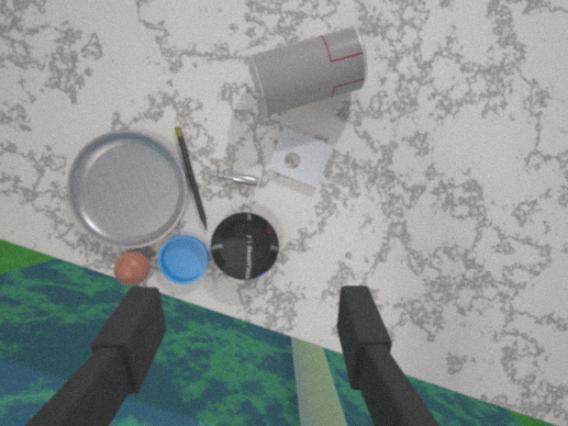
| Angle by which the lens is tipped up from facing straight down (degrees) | 3° |
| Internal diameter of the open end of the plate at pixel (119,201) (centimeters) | 14cm |
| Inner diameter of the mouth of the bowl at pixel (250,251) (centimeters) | 8cm |
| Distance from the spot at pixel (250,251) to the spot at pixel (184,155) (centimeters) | 14cm |
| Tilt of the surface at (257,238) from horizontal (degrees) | 0° |
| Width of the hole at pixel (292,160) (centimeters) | 2cm |
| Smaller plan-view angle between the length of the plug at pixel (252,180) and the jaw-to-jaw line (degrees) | 10° |
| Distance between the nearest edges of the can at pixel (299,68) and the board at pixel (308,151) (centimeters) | 2cm |
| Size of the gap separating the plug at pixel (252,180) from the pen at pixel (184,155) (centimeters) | 2cm |
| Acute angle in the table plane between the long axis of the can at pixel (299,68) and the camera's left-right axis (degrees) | 16° |
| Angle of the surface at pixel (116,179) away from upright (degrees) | 90° |
